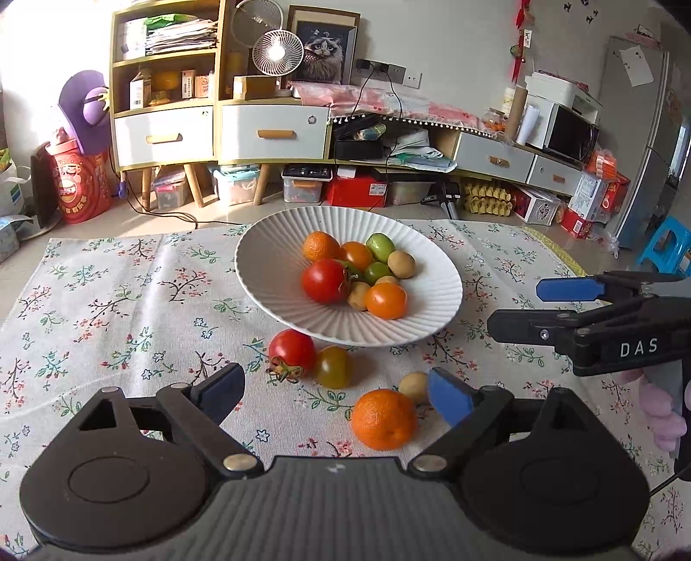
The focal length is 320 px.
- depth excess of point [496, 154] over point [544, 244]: 27.7in
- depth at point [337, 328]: 9.2in
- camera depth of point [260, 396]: 8.5in
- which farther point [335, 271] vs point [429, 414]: Point [335, 271]
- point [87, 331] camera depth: 8.8in
